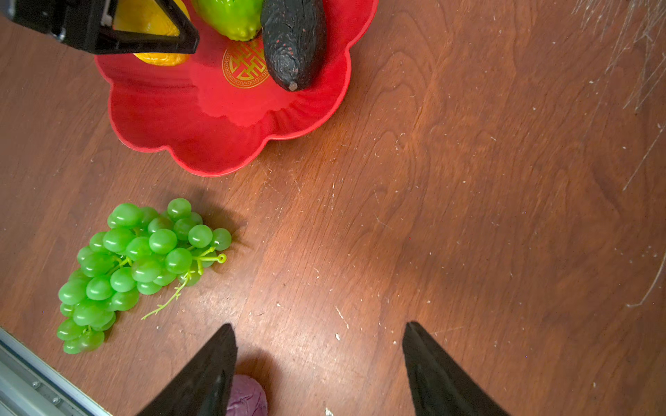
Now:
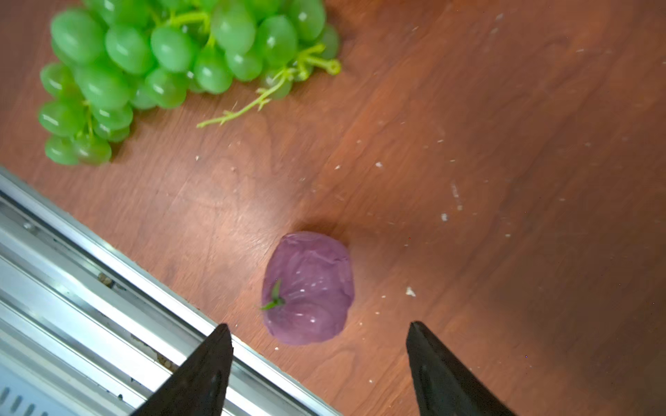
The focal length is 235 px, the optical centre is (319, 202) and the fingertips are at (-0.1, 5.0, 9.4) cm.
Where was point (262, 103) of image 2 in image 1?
[177, 296]
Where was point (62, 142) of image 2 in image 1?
[73, 340]
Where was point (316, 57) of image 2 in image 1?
[209, 255]
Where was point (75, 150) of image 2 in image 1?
[80, 344]
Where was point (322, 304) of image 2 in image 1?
out of view
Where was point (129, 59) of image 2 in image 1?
[99, 294]
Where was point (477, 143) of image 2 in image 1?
[345, 273]
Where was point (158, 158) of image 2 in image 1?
[133, 333]
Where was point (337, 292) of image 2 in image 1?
out of view
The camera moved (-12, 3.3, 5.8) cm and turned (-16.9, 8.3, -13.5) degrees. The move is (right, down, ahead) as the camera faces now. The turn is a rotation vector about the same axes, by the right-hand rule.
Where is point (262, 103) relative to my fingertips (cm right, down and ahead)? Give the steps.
In image 1: (177, 296)
Lens distortion: small
Without the rotation = (177, 296) rotated by (16.9, -8.3, 13.5) degrees = (124, 188)
Disparity in x = 124 - 262 = -138 px
Pixels from centre = 124 - 319 = -195 px
Depth = (focal length · move right - pixels from centre · move ahead) / disparity = (235 · (-12) - (-195) · 5.8) / (-138) = (-2820 - (-1131)) / (-138) = -1689 / (-138) = 12.2 cm
Right of the camera ≈ -3.0 cm
Down from the camera ≈ -4.8 cm
From the fingertips = (right, down, depth) - fingertips = (-3.0, -4.8, 12.2) - (-0.1, 5.0, 9.4) = (-2.9, -9.8, 2.8) cm
Between the fingers? no
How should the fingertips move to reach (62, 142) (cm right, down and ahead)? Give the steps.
In image 1: (73, 340)
Lens distortion: small, but non-square pixels can throw off triangulation
Depth ≈ 14.0 cm
Right of the camera ≈ -15.4 cm
Down from the camera ≈ -3.4 cm
From the fingertips = (right, down, depth) - fingertips = (-15.4, -3.4, 14.0) - (-0.1, 5.0, 9.4) = (-15.3, -8.4, 4.6) cm
Between the fingers? no
